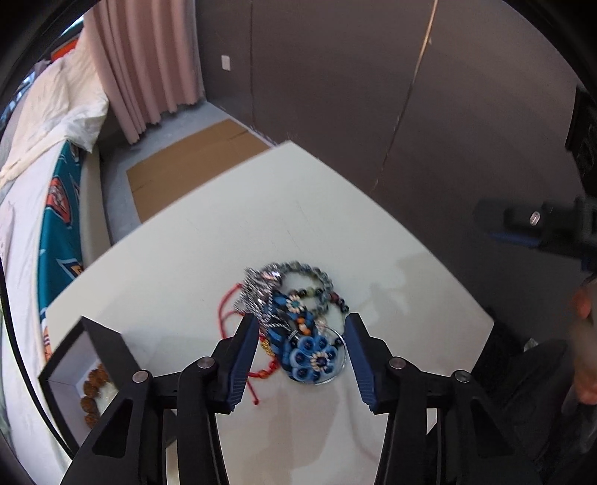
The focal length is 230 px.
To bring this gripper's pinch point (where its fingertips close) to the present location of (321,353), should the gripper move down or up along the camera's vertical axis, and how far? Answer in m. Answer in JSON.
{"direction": "down", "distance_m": 0.034}

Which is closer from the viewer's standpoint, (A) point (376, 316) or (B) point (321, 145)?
(A) point (376, 316)

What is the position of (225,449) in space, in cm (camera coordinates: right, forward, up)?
(-6.1, 13.2, -15.5)

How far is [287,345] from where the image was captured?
166mm

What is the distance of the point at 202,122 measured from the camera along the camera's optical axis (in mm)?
1139

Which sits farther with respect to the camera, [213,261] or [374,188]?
[374,188]

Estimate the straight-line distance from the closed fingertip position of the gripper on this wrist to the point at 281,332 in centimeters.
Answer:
4.9

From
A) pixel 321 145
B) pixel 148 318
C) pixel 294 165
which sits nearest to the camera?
pixel 148 318

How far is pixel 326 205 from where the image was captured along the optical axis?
253 millimetres

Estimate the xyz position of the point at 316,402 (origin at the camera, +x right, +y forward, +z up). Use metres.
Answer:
(0.014, 0.159, -0.115)

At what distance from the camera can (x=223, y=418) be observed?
147mm

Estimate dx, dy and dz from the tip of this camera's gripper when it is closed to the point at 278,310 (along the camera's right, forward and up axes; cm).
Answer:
(-1.6, 4.7, -0.6)

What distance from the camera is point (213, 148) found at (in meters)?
1.00

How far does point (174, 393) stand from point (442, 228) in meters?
0.69

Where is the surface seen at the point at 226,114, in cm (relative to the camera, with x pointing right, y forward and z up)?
(-46.0, 118.5, 91.1)

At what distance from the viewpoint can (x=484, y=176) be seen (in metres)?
0.37

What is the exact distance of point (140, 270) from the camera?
0.667 feet

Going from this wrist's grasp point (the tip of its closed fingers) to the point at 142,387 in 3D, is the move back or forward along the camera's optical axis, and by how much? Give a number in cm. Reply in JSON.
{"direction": "back", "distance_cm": 7.4}

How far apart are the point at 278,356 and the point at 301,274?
7.9 cm

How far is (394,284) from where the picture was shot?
0.21 m

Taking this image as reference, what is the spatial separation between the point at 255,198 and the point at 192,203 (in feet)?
0.25

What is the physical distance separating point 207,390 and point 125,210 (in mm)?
1083

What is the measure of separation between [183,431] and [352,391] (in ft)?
0.51

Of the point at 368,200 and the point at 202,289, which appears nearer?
the point at 202,289

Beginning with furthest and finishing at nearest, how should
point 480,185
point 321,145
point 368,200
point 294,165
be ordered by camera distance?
point 321,145
point 480,185
point 294,165
point 368,200

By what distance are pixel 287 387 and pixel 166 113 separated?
1854 millimetres

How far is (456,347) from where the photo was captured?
17.8cm
